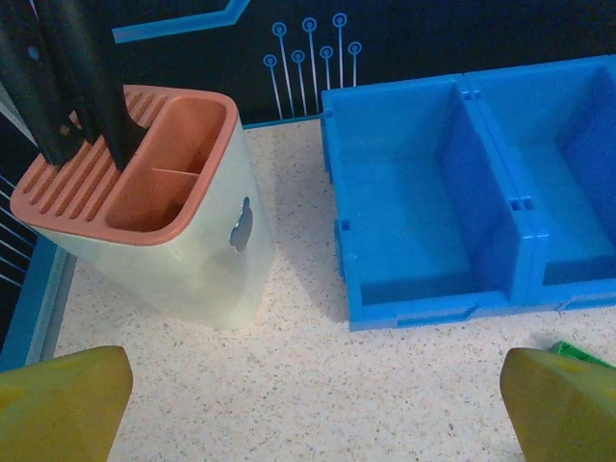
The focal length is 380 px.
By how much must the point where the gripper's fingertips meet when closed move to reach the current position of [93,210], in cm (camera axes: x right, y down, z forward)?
(-13.7, -4.7, 14.4)

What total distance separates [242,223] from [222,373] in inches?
6.41

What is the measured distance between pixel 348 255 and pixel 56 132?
0.224m

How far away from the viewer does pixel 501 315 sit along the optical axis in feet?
1.159

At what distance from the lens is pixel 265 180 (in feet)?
1.613

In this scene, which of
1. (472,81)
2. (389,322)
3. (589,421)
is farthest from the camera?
(472,81)

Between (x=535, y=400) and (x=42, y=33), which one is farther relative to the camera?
(x=42, y=33)

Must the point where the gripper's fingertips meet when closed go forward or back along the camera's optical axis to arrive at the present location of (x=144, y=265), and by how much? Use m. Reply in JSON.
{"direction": "forward", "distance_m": 0.155}

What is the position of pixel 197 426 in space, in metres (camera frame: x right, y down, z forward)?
(-0.103, 0.184, 0.348)

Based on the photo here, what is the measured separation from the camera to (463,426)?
0.327 metres

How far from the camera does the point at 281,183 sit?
0.487 meters

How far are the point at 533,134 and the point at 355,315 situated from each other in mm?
334

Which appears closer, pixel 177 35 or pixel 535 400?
pixel 535 400

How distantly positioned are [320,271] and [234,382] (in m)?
0.144

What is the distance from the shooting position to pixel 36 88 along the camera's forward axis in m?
0.225

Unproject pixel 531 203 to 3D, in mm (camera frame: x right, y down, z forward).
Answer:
(185, -22, 308)

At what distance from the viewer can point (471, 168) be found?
0.372 m

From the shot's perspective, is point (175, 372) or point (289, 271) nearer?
point (175, 372)

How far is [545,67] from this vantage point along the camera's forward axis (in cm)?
38.8

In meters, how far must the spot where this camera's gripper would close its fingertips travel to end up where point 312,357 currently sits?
0.292

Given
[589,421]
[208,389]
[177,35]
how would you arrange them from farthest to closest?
[177,35]
[208,389]
[589,421]

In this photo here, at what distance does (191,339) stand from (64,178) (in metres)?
0.209

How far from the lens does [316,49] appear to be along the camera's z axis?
480mm

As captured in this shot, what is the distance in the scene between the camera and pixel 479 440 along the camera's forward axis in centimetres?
32.0

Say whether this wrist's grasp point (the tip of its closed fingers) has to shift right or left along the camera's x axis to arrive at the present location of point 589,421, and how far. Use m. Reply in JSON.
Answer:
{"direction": "right", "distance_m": 0.048}

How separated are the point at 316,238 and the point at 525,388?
1.180ft

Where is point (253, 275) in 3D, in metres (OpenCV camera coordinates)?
(-0.053, 0.044, 0.364)
